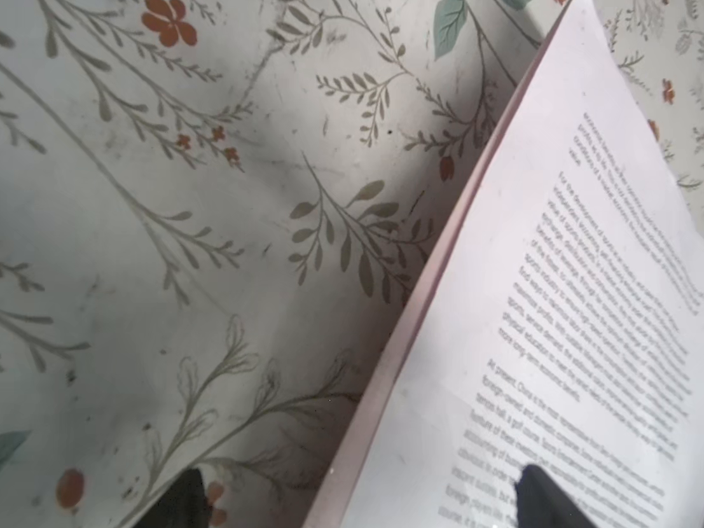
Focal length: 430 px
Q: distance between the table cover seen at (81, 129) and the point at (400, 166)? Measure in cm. A string stretched from the table cover seen at (81, 129) to the point at (400, 166) would measure 10.1 cm.
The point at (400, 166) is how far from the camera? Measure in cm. In this image, the depth of the point at (400, 166) is roughly 16.1 cm.
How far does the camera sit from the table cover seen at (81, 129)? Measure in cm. Seen from the camera, the table cover seen at (81, 129) lies at a depth of 11.0 cm.
